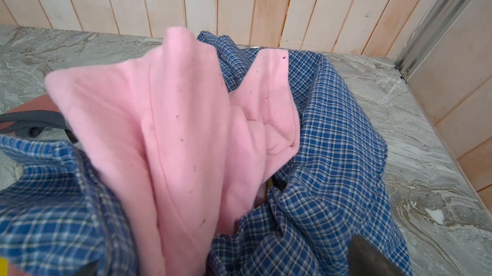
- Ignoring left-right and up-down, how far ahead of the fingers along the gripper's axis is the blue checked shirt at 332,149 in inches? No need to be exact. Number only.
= 3
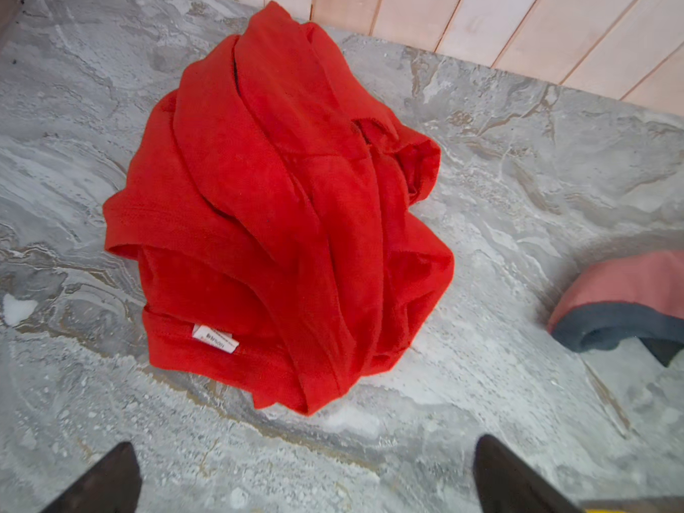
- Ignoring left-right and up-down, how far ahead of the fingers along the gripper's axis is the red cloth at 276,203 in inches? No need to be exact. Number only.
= 5
